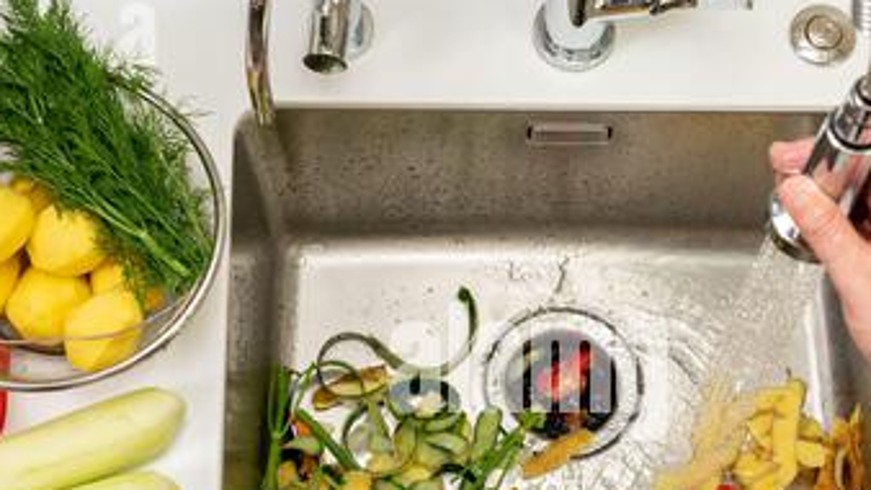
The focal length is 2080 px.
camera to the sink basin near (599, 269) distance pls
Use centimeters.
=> about 153.4 cm
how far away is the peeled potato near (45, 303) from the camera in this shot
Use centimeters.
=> about 125.5 cm
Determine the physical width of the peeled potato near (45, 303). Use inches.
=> about 2.0 in
